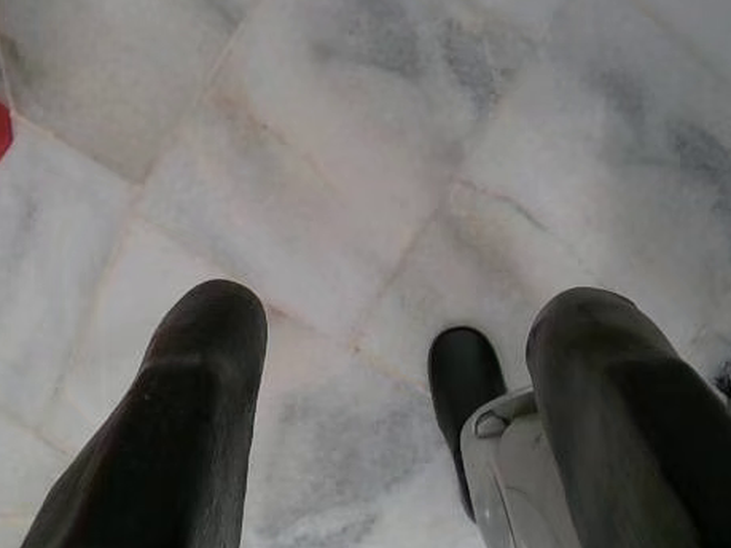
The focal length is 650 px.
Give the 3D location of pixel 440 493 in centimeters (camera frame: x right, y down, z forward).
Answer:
(7.3, 21.7, 63.1)

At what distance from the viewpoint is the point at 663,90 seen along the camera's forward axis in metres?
0.632

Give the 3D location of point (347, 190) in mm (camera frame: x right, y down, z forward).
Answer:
(-19, -83, 652)

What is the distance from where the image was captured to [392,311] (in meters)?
0.643

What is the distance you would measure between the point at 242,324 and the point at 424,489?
1.911 feet

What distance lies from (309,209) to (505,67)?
0.780 ft

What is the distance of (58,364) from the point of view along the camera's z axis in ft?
2.214

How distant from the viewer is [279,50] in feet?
2.175

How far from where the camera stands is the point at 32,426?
2.218 ft

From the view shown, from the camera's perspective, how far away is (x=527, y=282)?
636mm

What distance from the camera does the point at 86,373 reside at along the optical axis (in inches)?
26.42

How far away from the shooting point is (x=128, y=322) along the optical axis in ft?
2.192

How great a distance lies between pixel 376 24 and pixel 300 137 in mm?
136

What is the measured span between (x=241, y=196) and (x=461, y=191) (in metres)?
0.221

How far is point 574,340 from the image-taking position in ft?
0.293

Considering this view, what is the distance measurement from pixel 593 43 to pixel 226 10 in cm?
36.7

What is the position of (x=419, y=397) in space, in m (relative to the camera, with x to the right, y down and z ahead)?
(0.053, 0.123, 0.637)

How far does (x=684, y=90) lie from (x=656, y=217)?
12.5cm
